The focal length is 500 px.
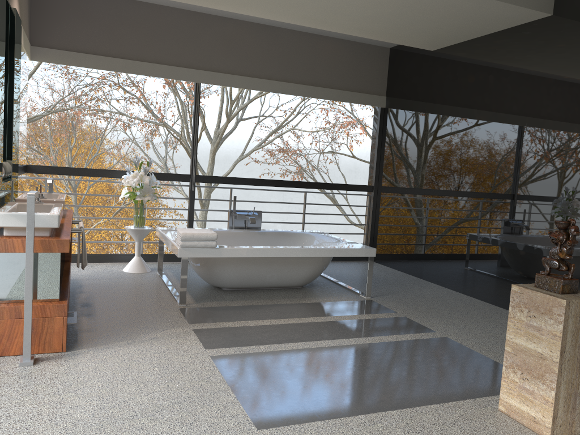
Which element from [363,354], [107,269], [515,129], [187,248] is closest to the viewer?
[363,354]

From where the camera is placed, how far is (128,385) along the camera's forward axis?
2.72 meters

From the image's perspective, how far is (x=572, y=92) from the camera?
4353mm

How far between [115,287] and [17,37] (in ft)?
7.54

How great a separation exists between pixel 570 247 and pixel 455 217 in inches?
125

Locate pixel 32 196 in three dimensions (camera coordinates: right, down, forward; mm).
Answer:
(-1448, -88, 2819)

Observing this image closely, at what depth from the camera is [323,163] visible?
8.63 m

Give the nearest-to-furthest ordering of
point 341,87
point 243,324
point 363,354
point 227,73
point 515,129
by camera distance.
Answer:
point 363,354
point 243,324
point 515,129
point 227,73
point 341,87

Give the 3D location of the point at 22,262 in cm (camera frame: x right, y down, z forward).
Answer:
(-161, 30, 302)

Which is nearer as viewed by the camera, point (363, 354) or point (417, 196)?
point (363, 354)

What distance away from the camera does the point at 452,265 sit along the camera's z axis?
5663 millimetres

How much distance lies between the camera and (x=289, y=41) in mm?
6396

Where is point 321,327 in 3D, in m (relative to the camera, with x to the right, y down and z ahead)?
(0.25, 0.91, 3.98)

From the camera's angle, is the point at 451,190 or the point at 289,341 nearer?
the point at 289,341

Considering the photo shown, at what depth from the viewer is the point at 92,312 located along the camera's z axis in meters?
3.95

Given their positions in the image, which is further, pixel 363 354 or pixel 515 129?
pixel 515 129

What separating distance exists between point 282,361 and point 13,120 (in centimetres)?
281

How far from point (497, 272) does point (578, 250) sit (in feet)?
3.06

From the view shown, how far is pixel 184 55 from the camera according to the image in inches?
233

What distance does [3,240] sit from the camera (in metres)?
2.92

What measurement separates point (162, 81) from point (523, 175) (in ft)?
17.4

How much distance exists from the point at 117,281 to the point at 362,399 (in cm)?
309

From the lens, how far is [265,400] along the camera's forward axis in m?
2.66
